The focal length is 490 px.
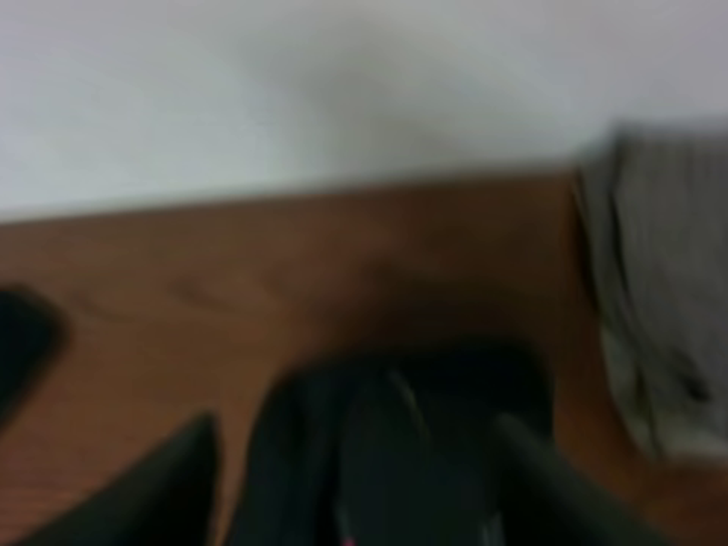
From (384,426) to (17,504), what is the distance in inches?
12.84

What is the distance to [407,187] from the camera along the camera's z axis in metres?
0.52

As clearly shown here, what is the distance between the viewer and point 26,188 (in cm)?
49.8

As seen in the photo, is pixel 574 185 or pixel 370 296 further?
pixel 574 185

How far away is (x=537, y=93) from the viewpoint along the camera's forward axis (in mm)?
429

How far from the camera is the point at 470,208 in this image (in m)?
0.51

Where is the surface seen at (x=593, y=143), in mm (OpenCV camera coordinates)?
(233, -132, 500)

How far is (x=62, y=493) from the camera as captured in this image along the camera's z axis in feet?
1.37

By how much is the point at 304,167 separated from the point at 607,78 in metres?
0.29

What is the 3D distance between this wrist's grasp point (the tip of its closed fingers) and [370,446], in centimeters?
29.5

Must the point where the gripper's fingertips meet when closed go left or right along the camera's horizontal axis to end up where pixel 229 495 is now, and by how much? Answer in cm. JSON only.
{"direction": "left", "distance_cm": 11.0}

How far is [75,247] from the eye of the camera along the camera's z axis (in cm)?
51.9

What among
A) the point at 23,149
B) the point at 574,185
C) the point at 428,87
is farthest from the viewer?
the point at 574,185

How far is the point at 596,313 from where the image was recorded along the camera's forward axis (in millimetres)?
451

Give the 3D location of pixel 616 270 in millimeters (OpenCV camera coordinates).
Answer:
(212, -2, 414)

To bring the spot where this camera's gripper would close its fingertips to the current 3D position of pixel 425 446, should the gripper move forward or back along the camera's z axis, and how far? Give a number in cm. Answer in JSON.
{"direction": "forward", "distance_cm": 27.3}

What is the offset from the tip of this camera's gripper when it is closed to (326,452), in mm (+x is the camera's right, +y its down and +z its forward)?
(-27, 105, 287)

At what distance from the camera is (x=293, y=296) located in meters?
0.48

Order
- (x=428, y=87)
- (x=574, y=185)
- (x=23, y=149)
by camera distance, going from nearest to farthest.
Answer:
1. (x=428, y=87)
2. (x=23, y=149)
3. (x=574, y=185)

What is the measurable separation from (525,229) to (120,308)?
1.351 feet

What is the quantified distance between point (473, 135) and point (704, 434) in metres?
0.31

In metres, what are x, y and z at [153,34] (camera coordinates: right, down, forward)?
(-0.150, -0.170, 0.345)

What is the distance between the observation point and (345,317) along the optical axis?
467 millimetres

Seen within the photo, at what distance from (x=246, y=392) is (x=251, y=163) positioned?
221 mm

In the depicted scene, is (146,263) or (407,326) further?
(146,263)

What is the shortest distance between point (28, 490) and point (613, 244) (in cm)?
55.0

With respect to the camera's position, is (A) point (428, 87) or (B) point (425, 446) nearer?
(B) point (425, 446)
